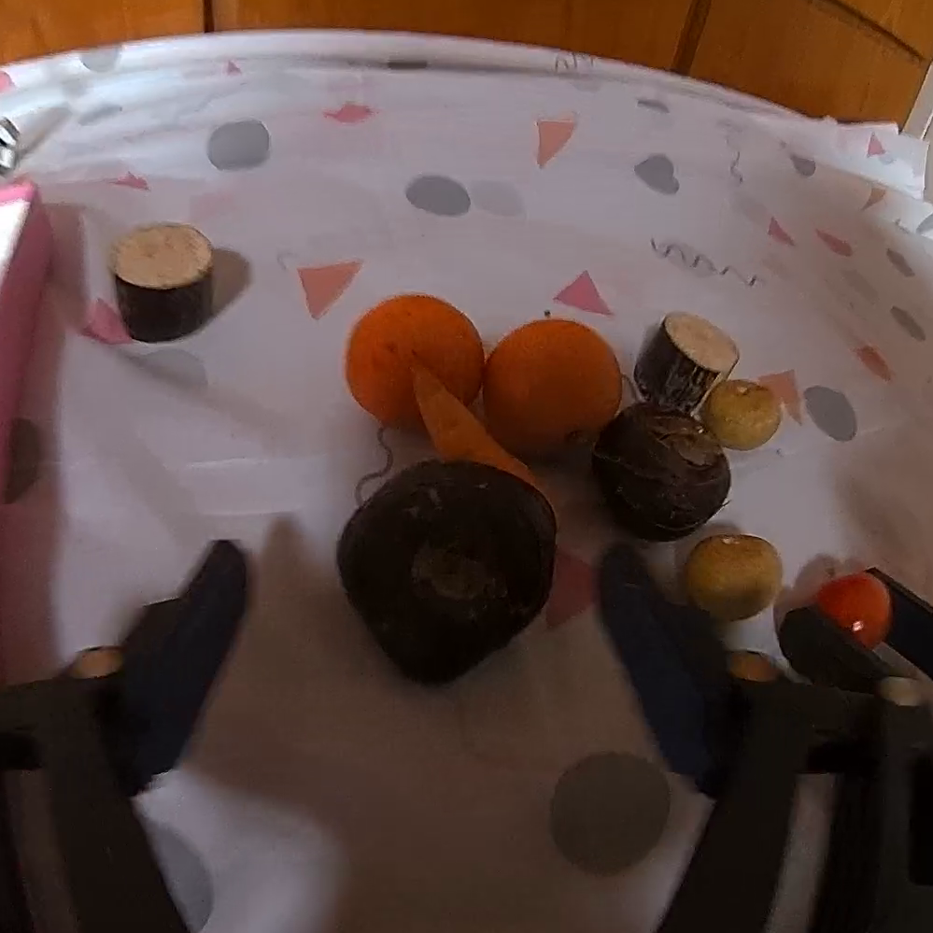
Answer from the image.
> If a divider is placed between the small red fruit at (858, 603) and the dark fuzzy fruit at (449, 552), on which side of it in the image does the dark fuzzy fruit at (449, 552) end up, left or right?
left
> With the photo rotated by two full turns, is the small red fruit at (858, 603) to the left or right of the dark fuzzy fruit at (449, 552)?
right
